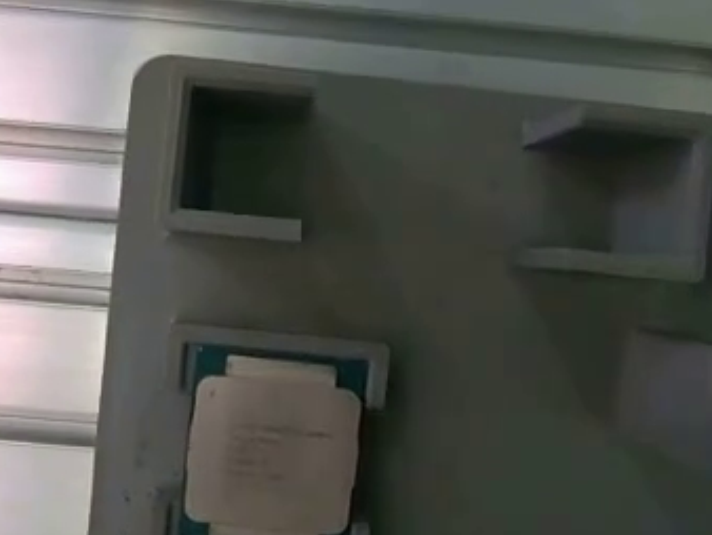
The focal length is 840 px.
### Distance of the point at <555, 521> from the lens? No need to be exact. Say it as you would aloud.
Twenty-four centimetres.

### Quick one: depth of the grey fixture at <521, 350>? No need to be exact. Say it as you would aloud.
Twenty-four centimetres.

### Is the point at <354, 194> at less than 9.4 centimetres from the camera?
No.

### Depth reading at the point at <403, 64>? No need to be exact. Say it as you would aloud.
Twenty-three centimetres.

